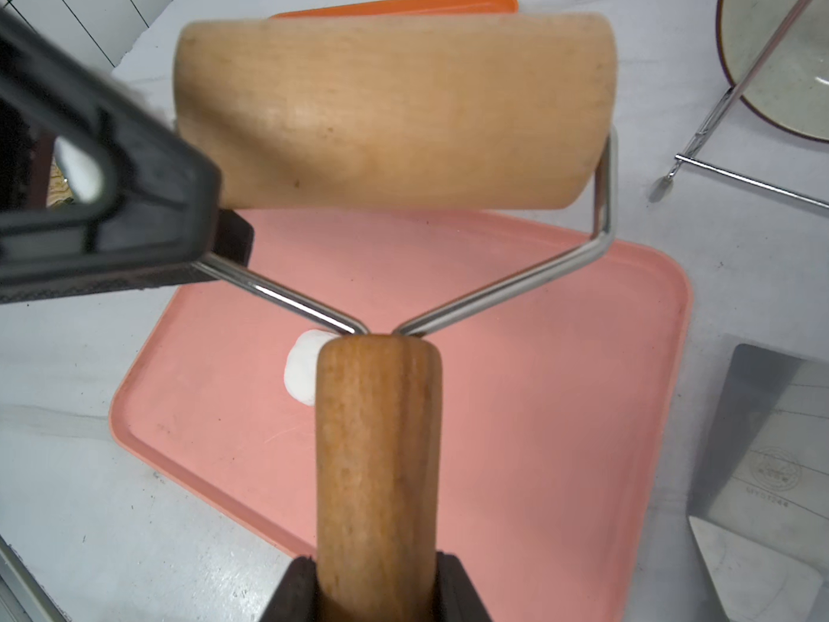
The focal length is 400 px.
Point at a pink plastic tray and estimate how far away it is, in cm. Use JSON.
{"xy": [558, 366], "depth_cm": 27.3}
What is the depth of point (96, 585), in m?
0.29
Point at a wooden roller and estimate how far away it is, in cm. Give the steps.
Position in the image: (385, 110)
Opposite edges: (177, 111), (611, 111)
Size in pixels = 611 - 177 = 434 px
Physical size ≈ 8.9 cm
Depth = focal length * physical size / size in pixels = 400 * 8.9 / 434 = 8.2 cm
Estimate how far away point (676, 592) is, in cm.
21.5
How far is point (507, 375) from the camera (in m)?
0.28
